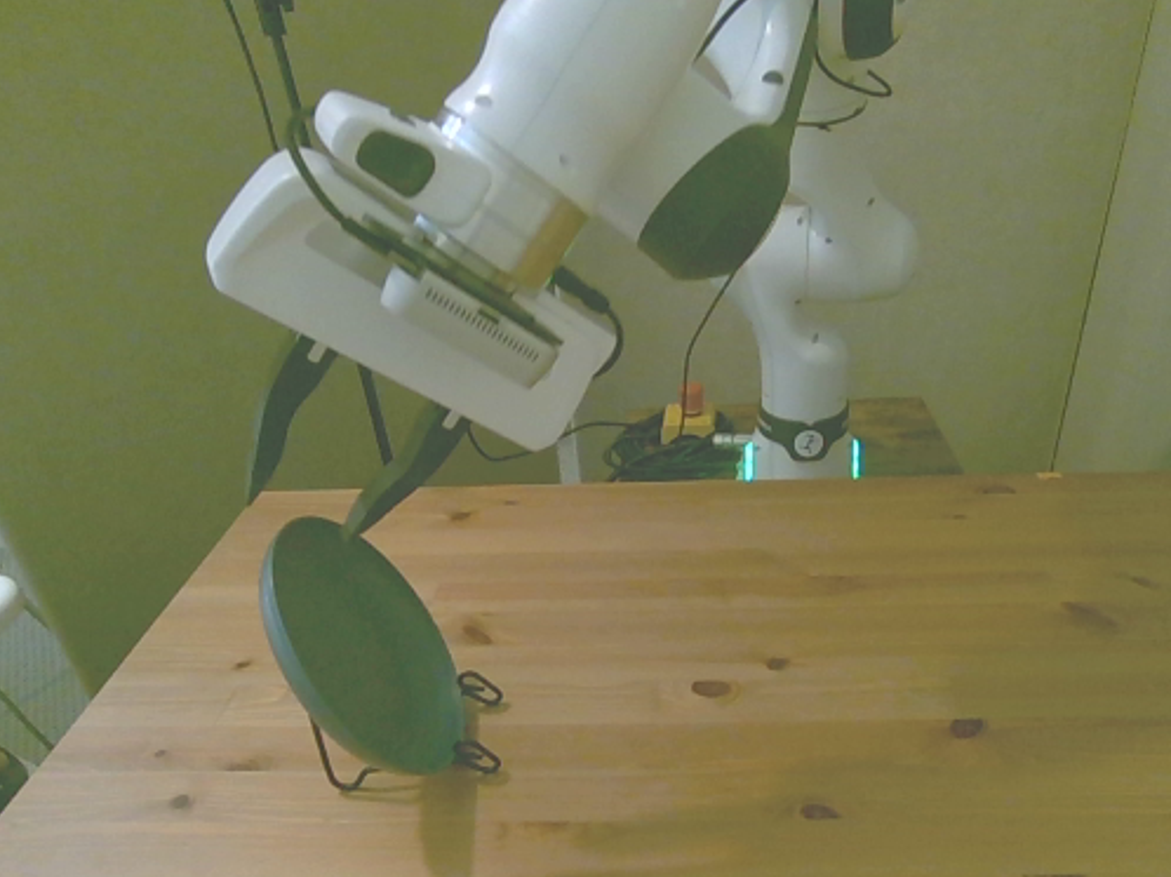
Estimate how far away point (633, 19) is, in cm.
40.2
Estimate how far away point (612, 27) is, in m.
0.401
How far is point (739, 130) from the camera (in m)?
0.497
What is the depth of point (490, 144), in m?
0.412
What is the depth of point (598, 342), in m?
0.503
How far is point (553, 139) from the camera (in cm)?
41.7
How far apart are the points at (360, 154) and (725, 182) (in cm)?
19.1
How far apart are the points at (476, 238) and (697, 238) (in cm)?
13.6
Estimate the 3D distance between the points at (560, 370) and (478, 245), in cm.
9.2
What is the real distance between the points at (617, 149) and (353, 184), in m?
0.123
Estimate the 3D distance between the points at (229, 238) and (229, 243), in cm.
0.2
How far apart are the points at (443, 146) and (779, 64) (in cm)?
27.1
